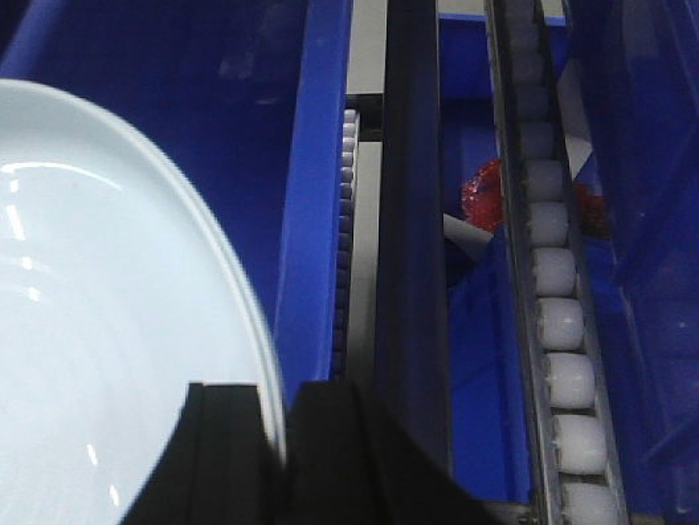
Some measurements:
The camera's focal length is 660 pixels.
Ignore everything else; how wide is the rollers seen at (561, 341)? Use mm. approximately 25 millimetres
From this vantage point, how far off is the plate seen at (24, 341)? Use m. approximately 0.170 metres
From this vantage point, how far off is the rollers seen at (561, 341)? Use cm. approximately 39.0 centimetres
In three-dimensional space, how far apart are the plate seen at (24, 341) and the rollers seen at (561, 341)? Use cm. approximately 32.2 centimetres
